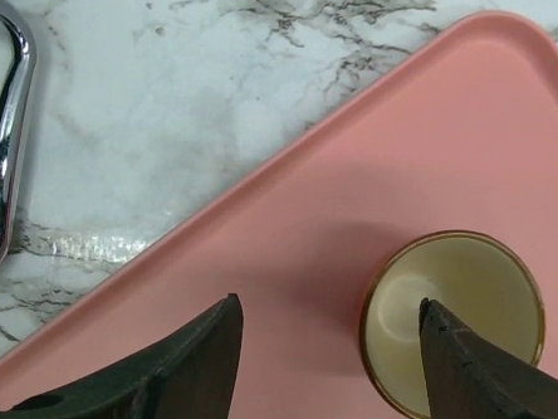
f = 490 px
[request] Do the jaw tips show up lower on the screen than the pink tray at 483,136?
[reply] Yes
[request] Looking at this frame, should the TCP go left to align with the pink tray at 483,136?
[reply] No
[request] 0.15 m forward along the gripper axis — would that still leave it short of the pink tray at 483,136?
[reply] No
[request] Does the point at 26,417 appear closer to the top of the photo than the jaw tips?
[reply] No
